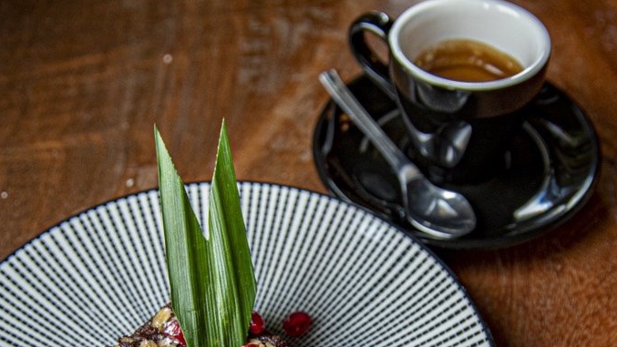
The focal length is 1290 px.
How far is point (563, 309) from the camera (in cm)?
51.7
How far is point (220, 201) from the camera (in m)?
0.44
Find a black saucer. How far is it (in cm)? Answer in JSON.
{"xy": [495, 200], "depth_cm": 54.4}
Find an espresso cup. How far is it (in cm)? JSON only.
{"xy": [457, 104], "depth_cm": 51.4}
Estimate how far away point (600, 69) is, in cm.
60.5
